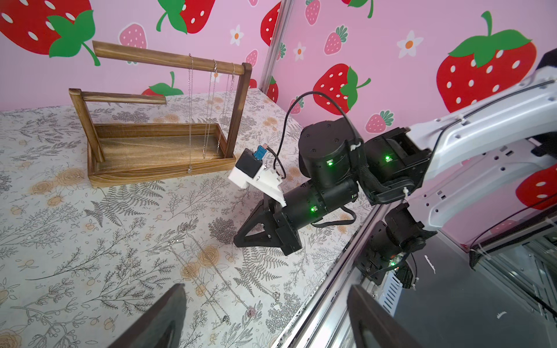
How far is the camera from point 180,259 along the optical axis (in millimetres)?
352

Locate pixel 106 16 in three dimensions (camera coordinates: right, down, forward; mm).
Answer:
(-393, -367, 464)

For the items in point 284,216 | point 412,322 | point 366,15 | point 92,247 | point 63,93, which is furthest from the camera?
point 366,15

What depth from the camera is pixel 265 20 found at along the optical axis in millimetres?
756

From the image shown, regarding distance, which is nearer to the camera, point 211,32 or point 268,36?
point 211,32

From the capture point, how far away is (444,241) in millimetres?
604

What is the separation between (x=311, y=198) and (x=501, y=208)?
0.639 m

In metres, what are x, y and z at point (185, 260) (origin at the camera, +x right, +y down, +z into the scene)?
(-0.156, 0.135, 0.354)

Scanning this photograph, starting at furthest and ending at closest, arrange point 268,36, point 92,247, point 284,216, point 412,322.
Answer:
point 268,36, point 412,322, point 92,247, point 284,216

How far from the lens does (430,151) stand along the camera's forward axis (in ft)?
0.770

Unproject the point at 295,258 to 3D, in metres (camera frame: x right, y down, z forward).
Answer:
(0.051, 0.158, 0.420)

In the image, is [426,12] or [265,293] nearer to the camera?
[265,293]

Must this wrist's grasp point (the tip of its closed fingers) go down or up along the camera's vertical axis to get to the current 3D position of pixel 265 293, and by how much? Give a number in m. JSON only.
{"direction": "down", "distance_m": 0.145}

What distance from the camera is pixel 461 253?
59.8cm

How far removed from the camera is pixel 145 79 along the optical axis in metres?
0.598

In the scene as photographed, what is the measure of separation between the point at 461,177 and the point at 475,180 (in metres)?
0.020

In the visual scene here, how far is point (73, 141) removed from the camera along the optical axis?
0.436m

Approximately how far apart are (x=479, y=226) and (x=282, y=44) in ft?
3.014

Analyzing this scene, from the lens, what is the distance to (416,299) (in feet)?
1.461

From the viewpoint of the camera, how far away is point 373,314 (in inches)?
2.80

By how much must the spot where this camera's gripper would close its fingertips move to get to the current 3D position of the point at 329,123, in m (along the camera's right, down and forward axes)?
(0.073, -0.118, 0.150)

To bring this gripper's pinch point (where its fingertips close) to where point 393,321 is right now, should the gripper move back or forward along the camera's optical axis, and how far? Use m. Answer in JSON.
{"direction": "back", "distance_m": 0.027}

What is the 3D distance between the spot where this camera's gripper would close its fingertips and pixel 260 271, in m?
0.310

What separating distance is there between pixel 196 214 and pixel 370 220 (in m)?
0.477

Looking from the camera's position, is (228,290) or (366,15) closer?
(228,290)

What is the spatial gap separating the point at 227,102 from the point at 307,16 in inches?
16.80

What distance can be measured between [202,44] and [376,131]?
668 mm
